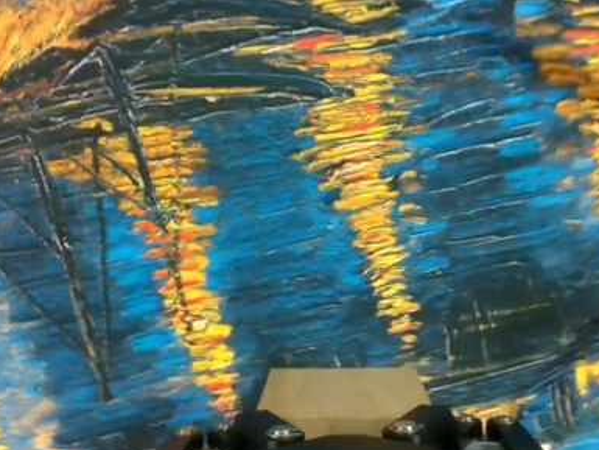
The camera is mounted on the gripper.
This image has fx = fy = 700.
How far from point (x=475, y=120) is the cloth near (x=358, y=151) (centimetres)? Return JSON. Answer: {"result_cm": 6.9}
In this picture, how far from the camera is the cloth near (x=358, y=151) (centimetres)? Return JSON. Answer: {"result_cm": 39.3}
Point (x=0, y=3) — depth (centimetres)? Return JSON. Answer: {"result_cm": 37.3}
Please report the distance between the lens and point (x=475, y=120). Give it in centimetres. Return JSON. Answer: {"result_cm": 39.4}
